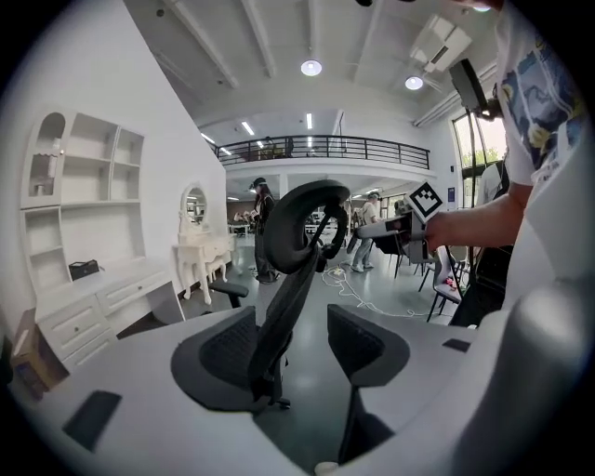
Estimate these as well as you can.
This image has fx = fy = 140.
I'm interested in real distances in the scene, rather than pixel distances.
Say how far the spot at (x=397, y=267) is from the spot at (x=375, y=166).
=> roughly 3.40 meters
Say how far the spot at (x=360, y=177) is from the spot at (x=219, y=234).
=> roughly 4.51 meters
Say how far the spot at (x=191, y=293) is from the spot at (x=351, y=112).
=> roughly 7.13 meters
How much farther into the scene does the spot at (x=351, y=112) lie than the spot at (x=397, y=267)?
=> roughly 2.01 meters
Less than 2 meters between the lens and the spot at (x=219, y=234)? Return a boolean.
=> false
The spot at (x=360, y=177) — depth?
=> roughly 4.29 meters
